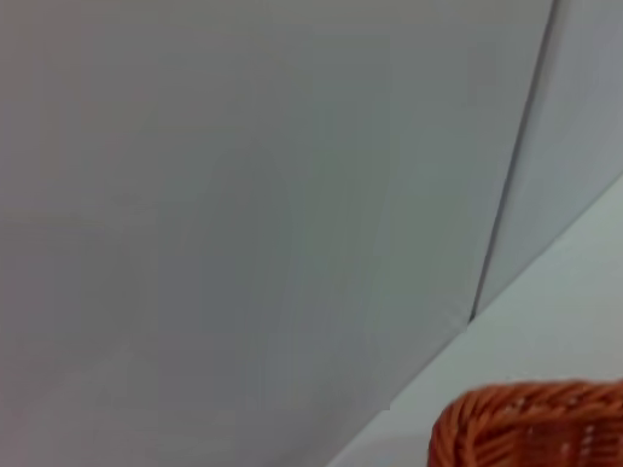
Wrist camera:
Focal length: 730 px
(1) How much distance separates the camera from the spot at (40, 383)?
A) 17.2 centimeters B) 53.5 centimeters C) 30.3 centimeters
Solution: A
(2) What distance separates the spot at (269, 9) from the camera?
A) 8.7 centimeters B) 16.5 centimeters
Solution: B
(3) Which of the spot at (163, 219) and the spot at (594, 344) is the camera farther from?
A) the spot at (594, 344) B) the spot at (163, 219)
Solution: A
